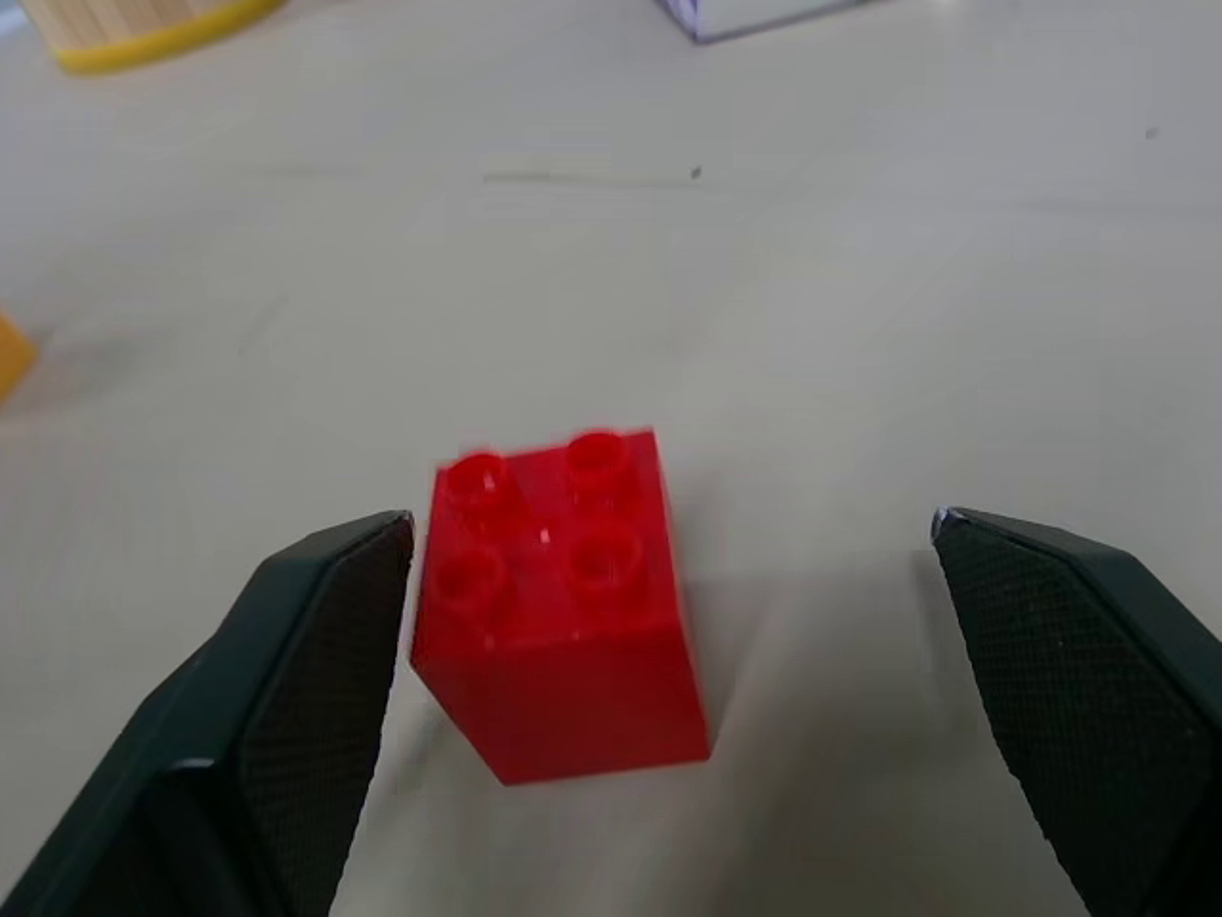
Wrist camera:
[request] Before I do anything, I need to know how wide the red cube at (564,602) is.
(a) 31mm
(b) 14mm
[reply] a
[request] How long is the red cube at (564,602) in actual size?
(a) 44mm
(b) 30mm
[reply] a
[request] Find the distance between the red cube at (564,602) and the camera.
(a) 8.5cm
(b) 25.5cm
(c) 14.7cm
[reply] a
